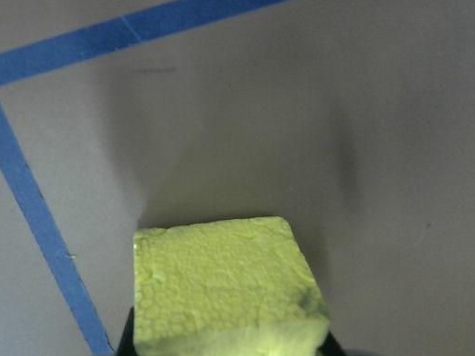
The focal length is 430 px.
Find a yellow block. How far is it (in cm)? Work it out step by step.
Pixel: (233, 315)
Edge pixels: (135, 304), (325, 304)
Size in the image = 325 - 135 = 190 px
Actual size: about 5.9 cm
Distance = focal length * actual size / size in the image = 430 * 5.9 / 190 = 13.4 cm
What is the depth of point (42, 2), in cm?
13.6
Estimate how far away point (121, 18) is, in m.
0.14
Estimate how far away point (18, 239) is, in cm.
17.0
